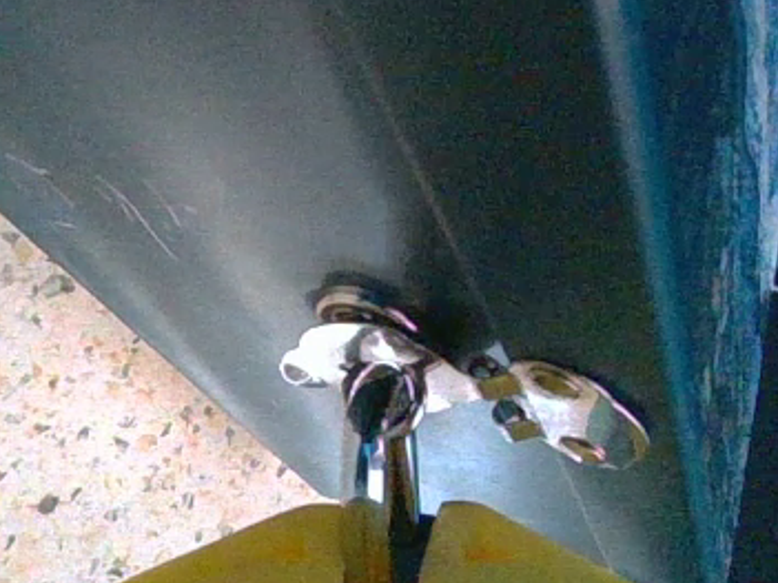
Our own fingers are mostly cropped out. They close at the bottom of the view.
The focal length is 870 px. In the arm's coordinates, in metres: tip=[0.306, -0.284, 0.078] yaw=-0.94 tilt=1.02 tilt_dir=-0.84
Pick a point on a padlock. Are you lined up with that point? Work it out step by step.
Padlock: pixel (366, 561)
Where the gripper would land if lowered straight down: (3, 381)
Error right in the image ≈ -0.013 m (measured parallel to the ground, though from here the point appears right of the landing spot)
Error up in the image ≈ 0.013 m (measured parallel to the ground, though from here the point appears below the landing spot)
Image right, in the arm's axes = (cos(yaw), sin(yaw)) = (cos(-0.94), sin(-0.94)) = (0.590, -0.808)
Image up, in the arm's axes = (-sin(yaw), cos(yaw)) = (0.808, 0.590)
Move = error right × image right + error up × image up = -0.013 × (0.590, -0.808) + 0.013 × (0.808, 0.590) = (0.003, 0.018) m
New position = tip + move = (0.306, -0.284) + (0.003, 0.018) = (0.309, -0.266) m
Distance to move = √(0.003² + 0.018²) = 0.018 m
Lined up (within 0.02 m)? 0.018 < 0.02, so yes
